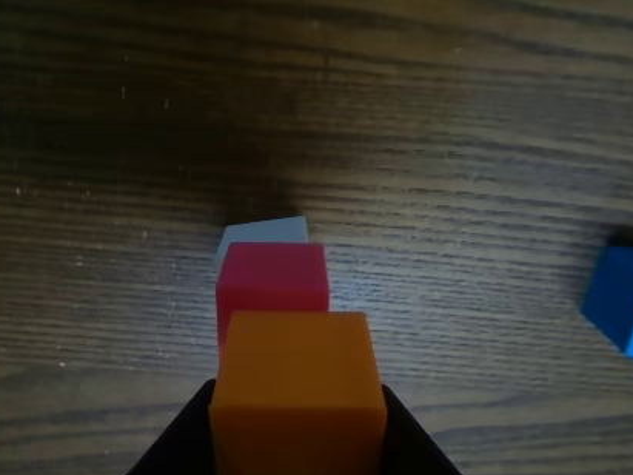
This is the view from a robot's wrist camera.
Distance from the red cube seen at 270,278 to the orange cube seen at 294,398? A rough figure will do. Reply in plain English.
The vector from the orange cube seen at 294,398 to the red cube seen at 270,278 has a length of 0.04 m.

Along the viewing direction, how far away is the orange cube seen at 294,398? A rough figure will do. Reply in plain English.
The camera is separated from the orange cube seen at 294,398 by 0.08 m.

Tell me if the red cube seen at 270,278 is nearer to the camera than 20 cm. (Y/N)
Y

